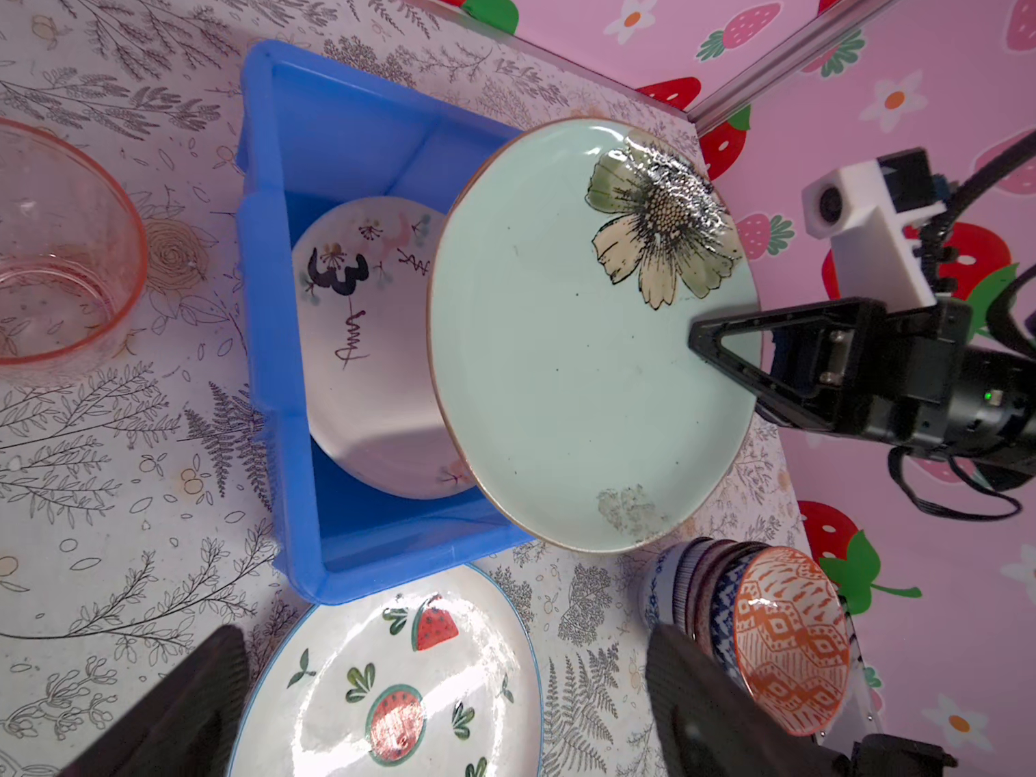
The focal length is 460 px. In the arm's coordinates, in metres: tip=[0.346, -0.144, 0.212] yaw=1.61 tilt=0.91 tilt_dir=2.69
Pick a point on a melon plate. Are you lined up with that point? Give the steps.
Melon plate: at (344, 713)
Spot straight below the gripper: (303, 600)
Gap right in the picture ≈ 0.055 m
Gap up in the picture ≈ -0.068 m
Picture right, in the arm's axes = (cos(yaw), sin(yaw)) = (cos(1.61), sin(1.61)) = (-0.039, 0.999)
Picture up, in the arm's axes = (-sin(yaw), cos(yaw)) = (-0.999, -0.039)
Move = gap right × picture right + gap up × picture up = 0.055 × (-0.039, 0.999) + (-0.068) × (-0.999, -0.039) = (0.066, 0.058) m
Target = tip + move = (0.346, -0.144) + (0.066, 0.058) = (0.412, -0.086) m
Distance to move = √(0.066² + 0.058²) = 0.088 m
Lined up (within 0.02 m)? 0.088 ≥ 0.02, so no
